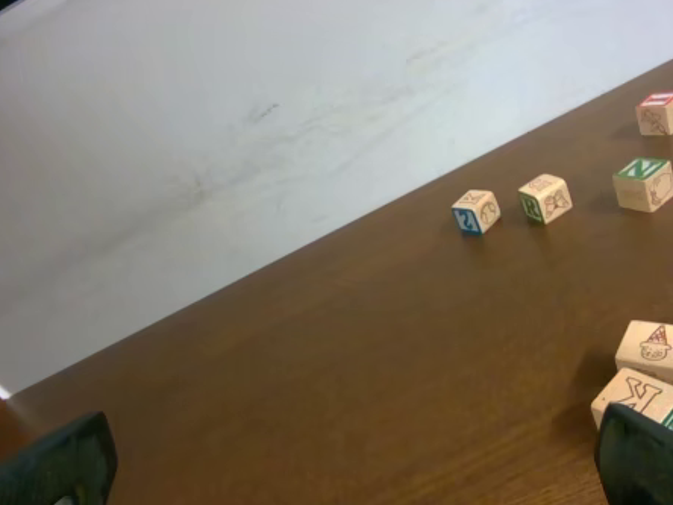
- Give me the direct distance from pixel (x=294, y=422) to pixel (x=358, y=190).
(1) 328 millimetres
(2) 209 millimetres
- 1
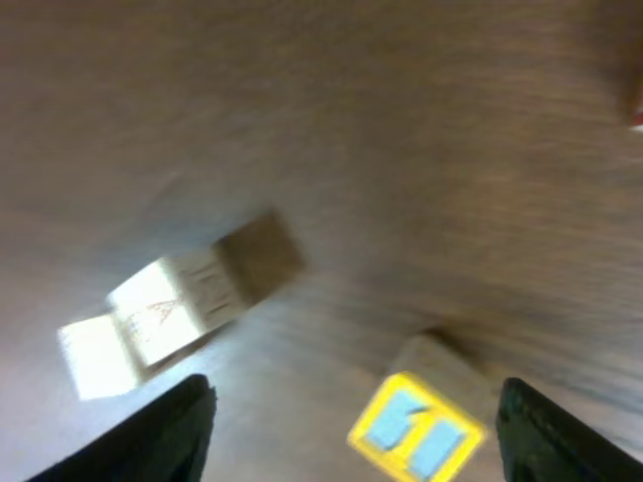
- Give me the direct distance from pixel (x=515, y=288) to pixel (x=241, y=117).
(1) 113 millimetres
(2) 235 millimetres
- 1
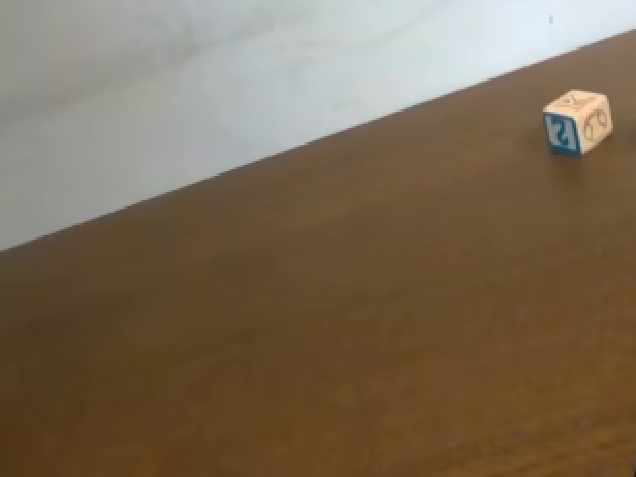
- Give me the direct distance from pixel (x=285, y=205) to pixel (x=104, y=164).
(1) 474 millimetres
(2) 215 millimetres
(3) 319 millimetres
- 2
